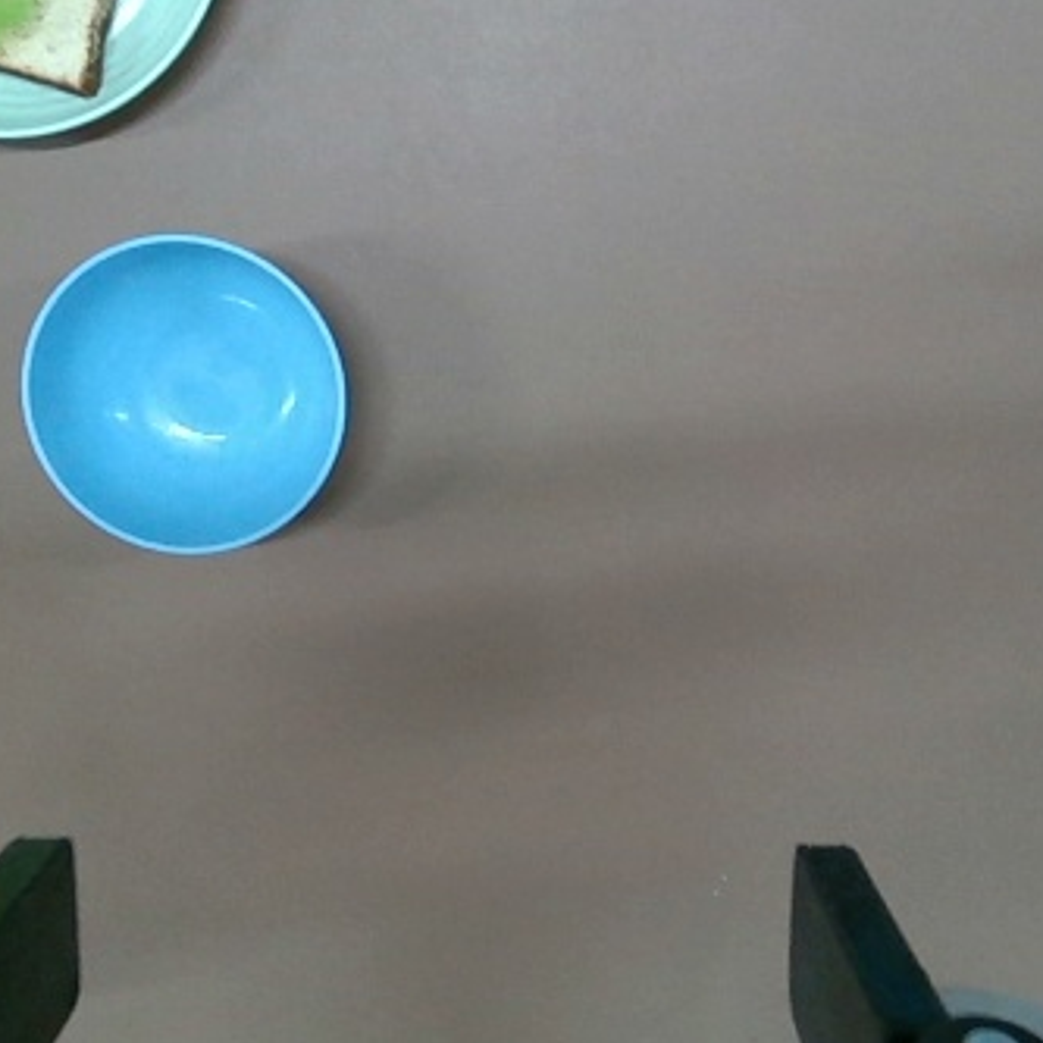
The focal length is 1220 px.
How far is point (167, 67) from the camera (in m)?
0.533
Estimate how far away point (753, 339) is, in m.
0.555
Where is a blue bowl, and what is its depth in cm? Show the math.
Location: (183, 383)
Edge pixels: (23, 394), (342, 394)
Apparent span = 342 - 23 = 319 px
True span ~ 13.2 cm
Distance = focal length * true span / apparent span = 1220 * 13.2 / 319 = 50.5 cm
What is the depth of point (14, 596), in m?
0.574
